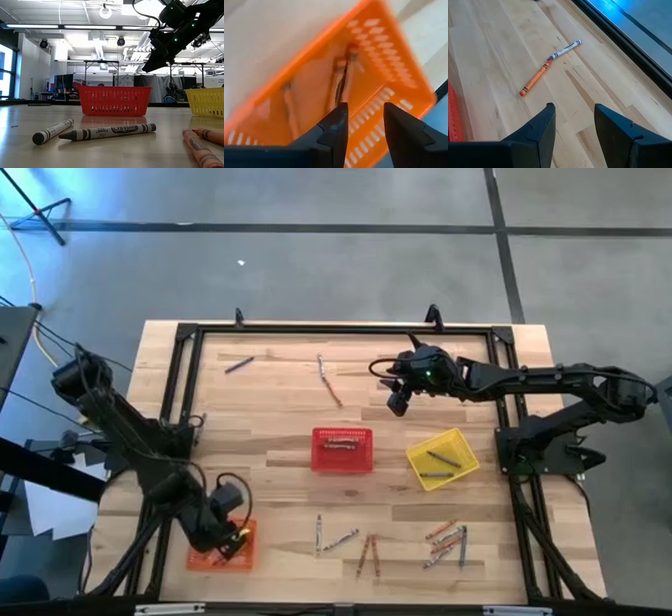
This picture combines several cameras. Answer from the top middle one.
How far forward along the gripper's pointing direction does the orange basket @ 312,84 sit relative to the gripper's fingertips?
6.0cm
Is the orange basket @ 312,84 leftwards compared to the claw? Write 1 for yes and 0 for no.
1
